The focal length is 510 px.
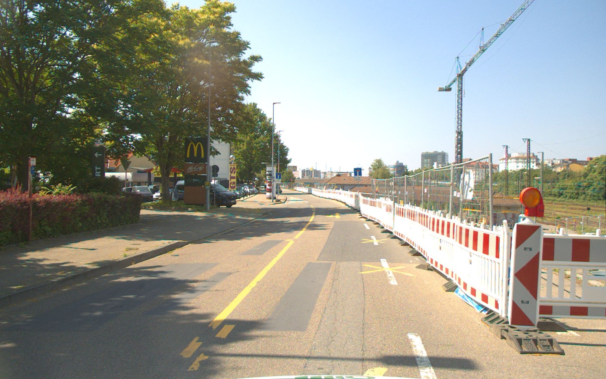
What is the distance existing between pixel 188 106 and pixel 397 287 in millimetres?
27556

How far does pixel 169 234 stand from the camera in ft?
54.8

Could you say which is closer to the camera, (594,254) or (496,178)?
(594,254)

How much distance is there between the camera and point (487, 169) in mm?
7545

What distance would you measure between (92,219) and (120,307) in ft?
33.3

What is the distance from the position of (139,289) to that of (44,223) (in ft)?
22.4

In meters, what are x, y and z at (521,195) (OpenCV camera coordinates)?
(31.59, 1.21, 75.39)

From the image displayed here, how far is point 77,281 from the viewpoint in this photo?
8628 millimetres

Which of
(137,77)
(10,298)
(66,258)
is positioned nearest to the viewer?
(10,298)

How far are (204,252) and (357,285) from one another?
5.62 metres

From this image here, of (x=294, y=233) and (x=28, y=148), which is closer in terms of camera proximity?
(x=294, y=233)

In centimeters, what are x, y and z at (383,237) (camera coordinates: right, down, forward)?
(241, 156, 1619)

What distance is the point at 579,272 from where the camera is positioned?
961 centimetres

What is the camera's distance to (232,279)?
28.7 feet

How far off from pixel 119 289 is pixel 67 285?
1013mm

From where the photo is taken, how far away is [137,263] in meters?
11.0

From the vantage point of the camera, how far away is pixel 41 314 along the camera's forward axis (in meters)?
6.44

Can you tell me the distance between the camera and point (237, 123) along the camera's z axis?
3379 centimetres

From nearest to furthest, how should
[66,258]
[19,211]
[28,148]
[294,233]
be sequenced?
1. [66,258]
2. [19,211]
3. [294,233]
4. [28,148]

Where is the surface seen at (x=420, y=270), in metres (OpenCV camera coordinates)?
(2.18, 1.55, 9.84)

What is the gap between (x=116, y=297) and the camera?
7413mm

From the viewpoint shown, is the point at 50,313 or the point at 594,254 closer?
the point at 594,254

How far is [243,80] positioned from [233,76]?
712mm
